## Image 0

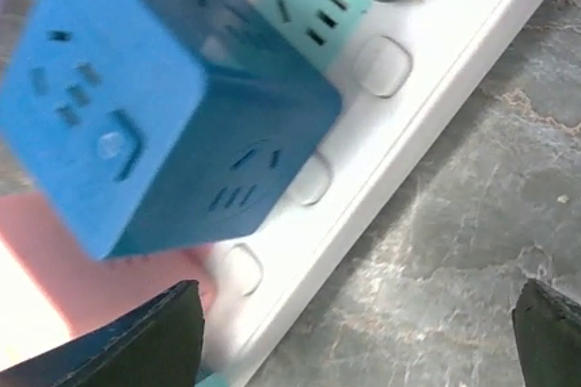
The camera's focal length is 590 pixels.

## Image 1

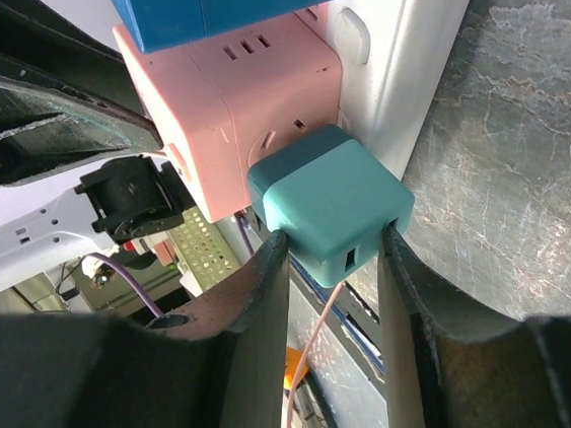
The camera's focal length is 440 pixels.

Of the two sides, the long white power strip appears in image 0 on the right.
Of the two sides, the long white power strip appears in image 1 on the right.
